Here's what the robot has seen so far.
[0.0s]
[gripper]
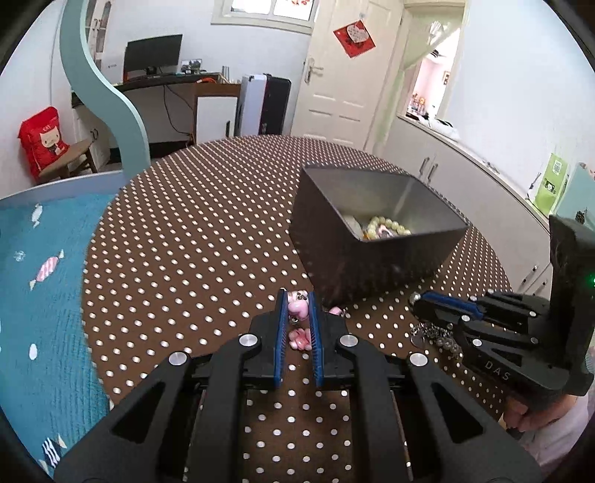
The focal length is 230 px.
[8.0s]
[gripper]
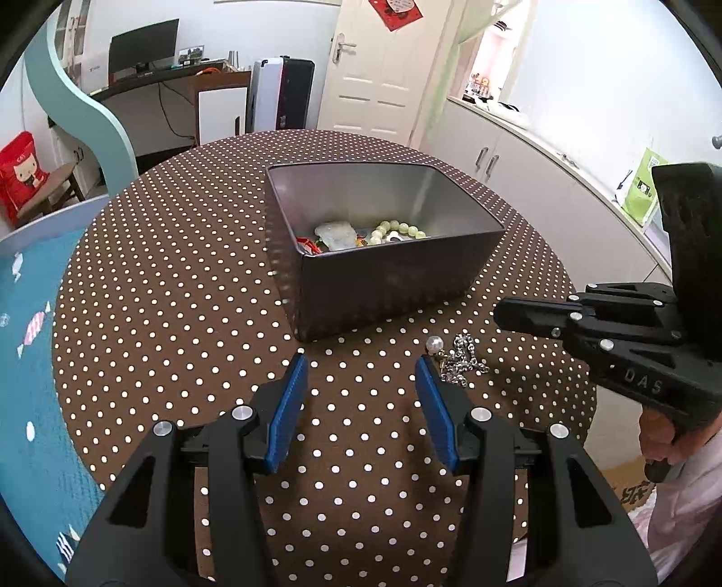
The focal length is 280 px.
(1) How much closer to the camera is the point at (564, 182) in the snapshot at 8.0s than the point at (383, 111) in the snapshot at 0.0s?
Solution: 133.8 centimeters
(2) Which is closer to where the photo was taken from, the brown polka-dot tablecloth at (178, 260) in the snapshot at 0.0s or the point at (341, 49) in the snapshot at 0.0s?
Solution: The brown polka-dot tablecloth at (178, 260) in the snapshot at 0.0s
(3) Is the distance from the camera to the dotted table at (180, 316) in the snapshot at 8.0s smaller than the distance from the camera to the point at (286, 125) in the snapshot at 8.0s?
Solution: Yep
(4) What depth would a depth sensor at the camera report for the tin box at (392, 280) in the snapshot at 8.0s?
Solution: About 15.0 centimeters
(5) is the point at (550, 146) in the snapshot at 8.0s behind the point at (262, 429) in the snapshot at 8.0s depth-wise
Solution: Yep
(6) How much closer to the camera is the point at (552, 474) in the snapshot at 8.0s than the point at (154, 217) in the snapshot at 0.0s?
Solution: 15.0 centimeters
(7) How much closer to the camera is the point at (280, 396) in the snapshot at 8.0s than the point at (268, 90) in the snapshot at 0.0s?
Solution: 128.0 centimeters
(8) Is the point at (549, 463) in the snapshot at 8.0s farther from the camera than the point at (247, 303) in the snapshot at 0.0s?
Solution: Nope
